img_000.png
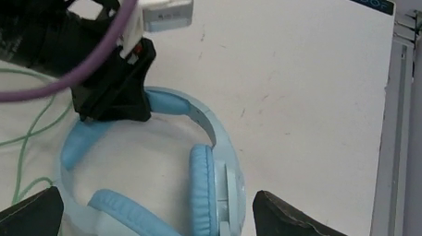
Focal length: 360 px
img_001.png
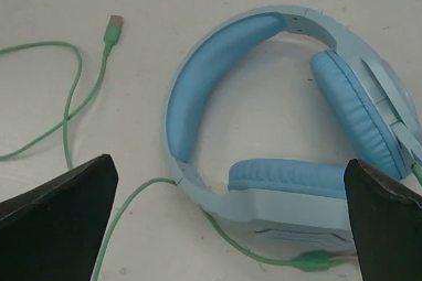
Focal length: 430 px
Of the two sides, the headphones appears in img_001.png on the right.
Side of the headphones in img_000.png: left.
